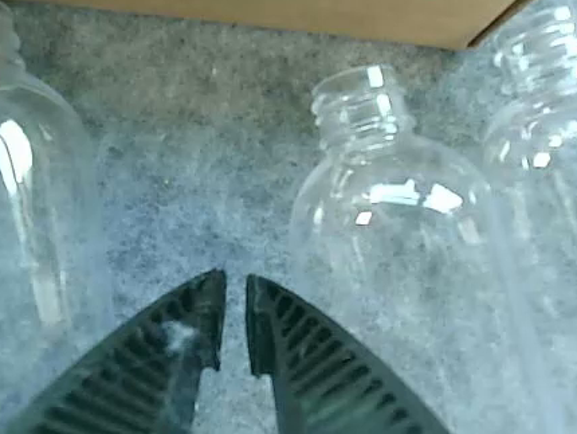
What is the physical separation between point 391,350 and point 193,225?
0.05 metres

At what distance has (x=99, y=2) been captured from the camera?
0.451 feet

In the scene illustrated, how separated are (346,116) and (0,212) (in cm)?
8.2

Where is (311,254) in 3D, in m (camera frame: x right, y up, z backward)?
(0.005, -0.009, -0.140)

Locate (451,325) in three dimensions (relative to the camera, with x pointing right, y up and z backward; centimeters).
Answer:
(3.7, -2.5, -14.1)

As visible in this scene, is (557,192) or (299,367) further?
(557,192)

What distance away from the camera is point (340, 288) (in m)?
0.14

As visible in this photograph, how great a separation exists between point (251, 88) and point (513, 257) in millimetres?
73

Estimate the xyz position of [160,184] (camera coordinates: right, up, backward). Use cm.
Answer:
(-3.0, 0.7, -13.9)

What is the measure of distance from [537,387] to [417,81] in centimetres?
7.6

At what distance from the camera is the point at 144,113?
14.1 cm

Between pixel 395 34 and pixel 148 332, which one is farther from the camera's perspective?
pixel 395 34

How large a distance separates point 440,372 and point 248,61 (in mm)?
85

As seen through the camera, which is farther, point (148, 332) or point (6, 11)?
point (6, 11)

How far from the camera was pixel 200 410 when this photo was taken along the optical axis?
0.442 ft

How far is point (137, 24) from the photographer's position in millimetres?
143

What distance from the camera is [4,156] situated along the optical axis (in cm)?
13.5

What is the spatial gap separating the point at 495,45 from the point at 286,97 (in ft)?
0.18

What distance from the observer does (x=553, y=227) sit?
14.5 cm

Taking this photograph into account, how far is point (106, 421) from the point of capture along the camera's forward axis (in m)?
0.09

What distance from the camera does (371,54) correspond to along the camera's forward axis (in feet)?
0.48
